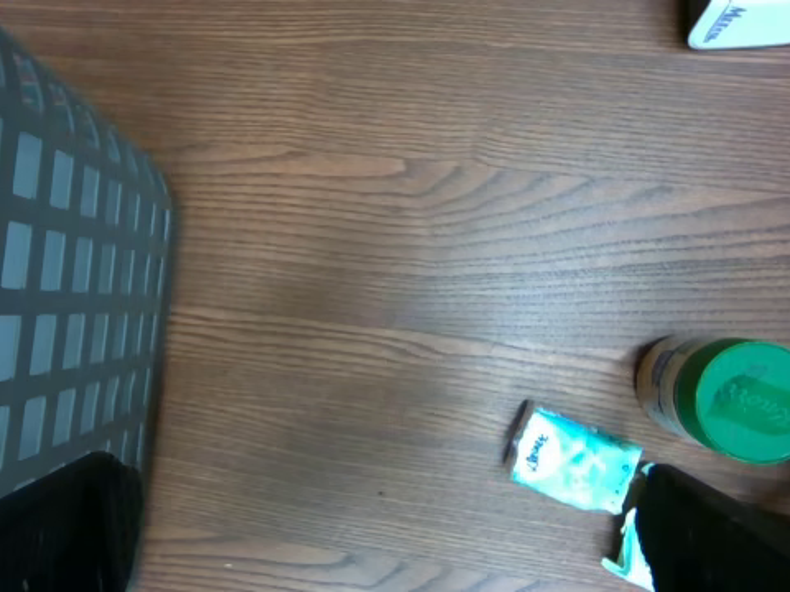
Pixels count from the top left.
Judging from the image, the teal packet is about 7.8 cm long.
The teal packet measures 5.0 cm across.
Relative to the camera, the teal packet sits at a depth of 34.3 cm.
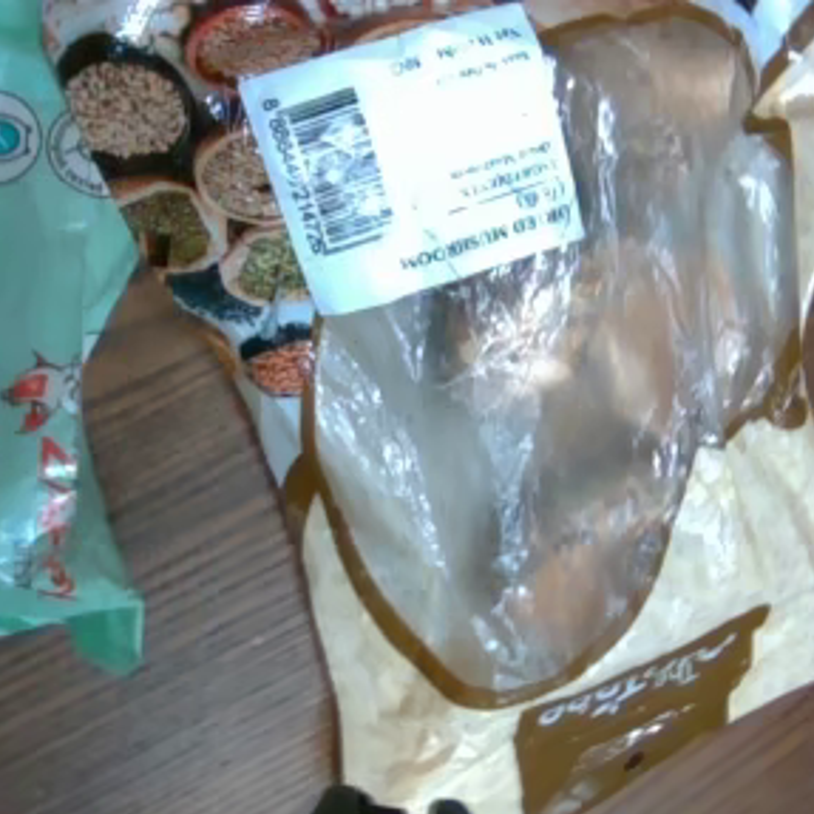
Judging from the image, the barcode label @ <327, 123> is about 2.3 cm long.
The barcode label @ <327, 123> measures 1.1 cm across.
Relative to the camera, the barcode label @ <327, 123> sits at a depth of 14.4 cm.
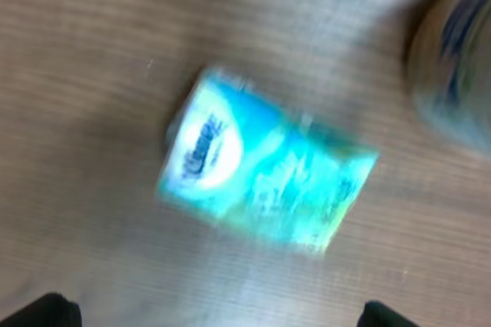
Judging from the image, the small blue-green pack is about 7.3 cm long.
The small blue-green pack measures 5.0 cm across.
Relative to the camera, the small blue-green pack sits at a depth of 14.4 cm.
